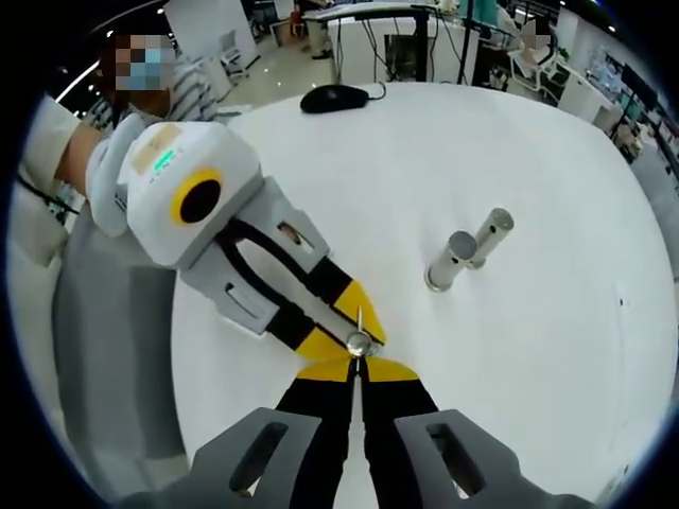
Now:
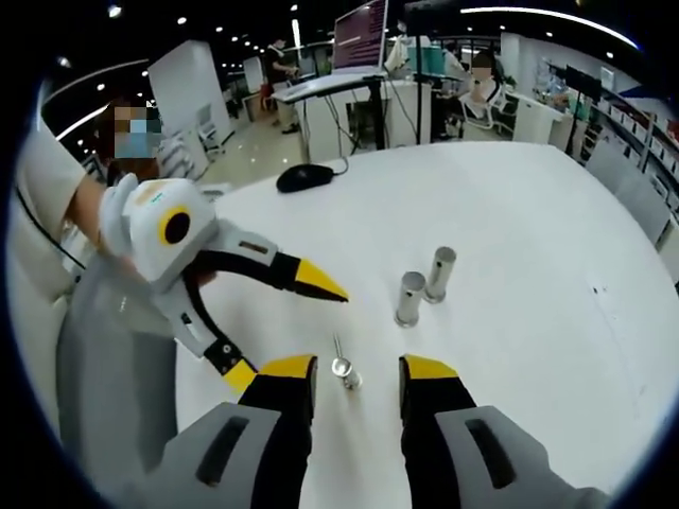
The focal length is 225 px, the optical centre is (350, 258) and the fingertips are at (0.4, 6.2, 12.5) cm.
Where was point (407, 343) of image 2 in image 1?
[435, 308]
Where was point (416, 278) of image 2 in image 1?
[467, 242]
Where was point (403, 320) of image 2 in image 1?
[435, 283]
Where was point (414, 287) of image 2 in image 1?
[464, 253]
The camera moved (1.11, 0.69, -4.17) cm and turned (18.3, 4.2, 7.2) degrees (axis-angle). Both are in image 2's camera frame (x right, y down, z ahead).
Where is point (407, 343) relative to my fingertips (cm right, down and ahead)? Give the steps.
In image 1: (435, 308)
Lens distortion: too large to triangulate
Depth: about 19.9 cm
Right of the camera: about 5.4 cm
Down from the camera: about 8.0 cm
Offset = (right, down, depth) - fingertips = (5.4, 8.0, 19.9) - (0.4, 6.2, 12.5) = (5.0, 1.8, 7.4) cm
Between the fingers? no
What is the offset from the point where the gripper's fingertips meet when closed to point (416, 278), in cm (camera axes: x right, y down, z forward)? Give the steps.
In image 1: (467, 242)
Lens distortion: too large to triangulate
Depth: about 17.0 cm
Right of the camera = (x - centre x) * depth / focal length = (416 - 350) * 17.0 / 225 = 5.0 cm
Down from the camera = (y - centre y) * depth / focal length = (278 - 258) * 17.0 / 225 = 1.5 cm
Offset = (right, down, depth) - fingertips = (5.0, 1.5, 17.0) - (0.4, 6.2, 12.5) = (4.6, -4.7, 4.5) cm
Between the fingers? no
